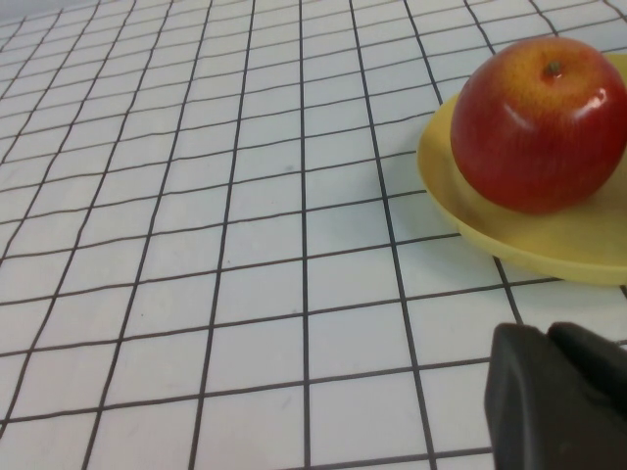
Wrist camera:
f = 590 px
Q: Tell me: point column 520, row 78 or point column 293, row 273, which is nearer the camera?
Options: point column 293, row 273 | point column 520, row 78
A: point column 520, row 78
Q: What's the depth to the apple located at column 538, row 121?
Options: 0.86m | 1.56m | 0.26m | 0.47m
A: 0.26m
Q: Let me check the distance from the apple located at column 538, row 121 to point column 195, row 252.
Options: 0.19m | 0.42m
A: 0.19m
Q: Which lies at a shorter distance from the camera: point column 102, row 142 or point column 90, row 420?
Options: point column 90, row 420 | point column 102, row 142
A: point column 90, row 420
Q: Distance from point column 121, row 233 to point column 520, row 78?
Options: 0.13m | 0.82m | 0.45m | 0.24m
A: 0.24m
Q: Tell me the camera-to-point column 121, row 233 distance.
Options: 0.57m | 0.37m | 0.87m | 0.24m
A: 0.37m
